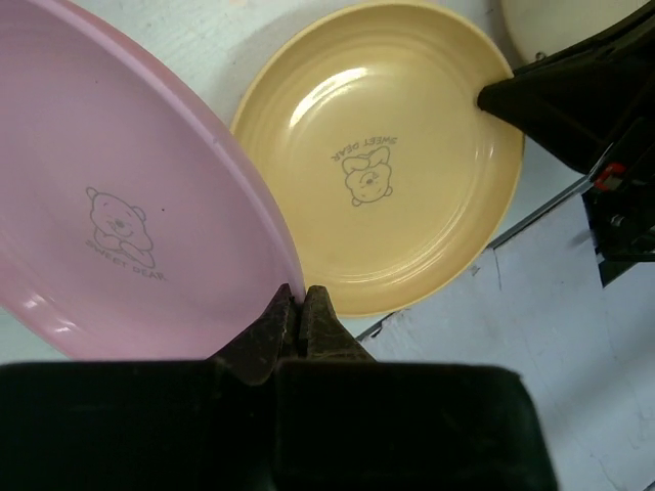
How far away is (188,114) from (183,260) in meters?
0.083

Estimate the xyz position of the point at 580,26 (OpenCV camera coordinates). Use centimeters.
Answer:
(18.7, -16.0, 28.5)

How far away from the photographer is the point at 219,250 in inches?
6.36

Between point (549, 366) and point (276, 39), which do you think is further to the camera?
point (549, 366)

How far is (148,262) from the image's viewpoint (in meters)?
0.186

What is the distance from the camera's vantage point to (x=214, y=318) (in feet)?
0.624

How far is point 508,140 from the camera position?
27.2cm

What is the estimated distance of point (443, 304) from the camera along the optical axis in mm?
336

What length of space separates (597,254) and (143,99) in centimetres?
39.9

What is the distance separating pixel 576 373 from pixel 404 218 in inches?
11.54

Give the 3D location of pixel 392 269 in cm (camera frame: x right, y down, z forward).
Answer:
(5.4, 1.5, 29.9)

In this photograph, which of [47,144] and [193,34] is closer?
[47,144]

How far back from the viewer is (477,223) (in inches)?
11.51

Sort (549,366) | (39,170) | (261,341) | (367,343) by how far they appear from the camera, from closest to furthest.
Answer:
(261,341), (39,170), (367,343), (549,366)

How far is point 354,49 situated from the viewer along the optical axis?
0.754ft

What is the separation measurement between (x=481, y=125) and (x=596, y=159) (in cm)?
7.6

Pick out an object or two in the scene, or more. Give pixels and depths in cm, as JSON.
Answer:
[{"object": "pink plate", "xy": [113, 205], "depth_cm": 17.0}, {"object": "tan-yellow plate", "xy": [379, 153], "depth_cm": 26.5}]

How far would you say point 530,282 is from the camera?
356 mm
